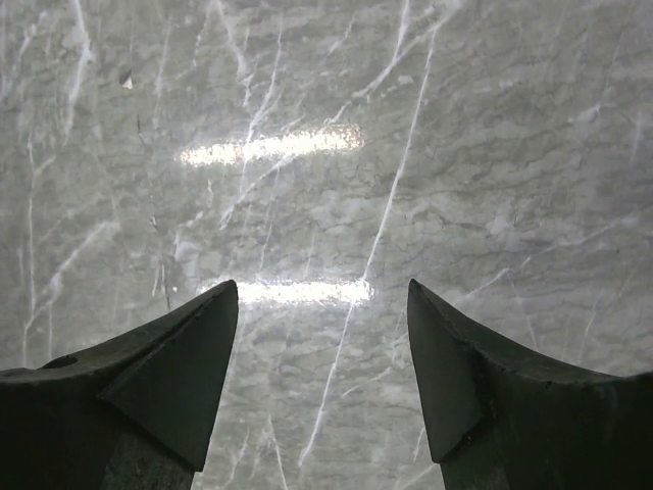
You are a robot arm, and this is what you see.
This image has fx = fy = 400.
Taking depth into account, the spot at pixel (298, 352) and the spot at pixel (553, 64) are 25.0 cm apart.
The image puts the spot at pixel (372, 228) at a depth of 26.9 cm.
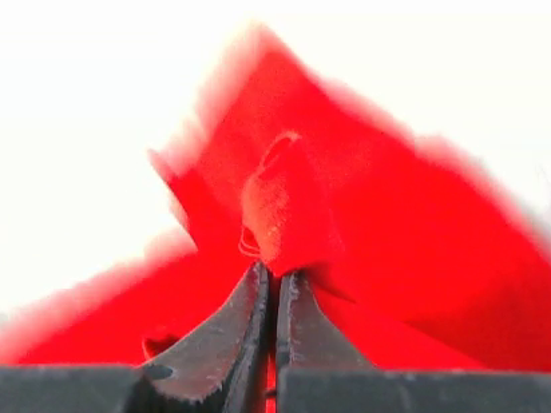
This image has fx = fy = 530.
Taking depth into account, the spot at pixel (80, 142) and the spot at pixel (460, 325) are 38.8 cm apart.
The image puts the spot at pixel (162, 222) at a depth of 46.5 cm.
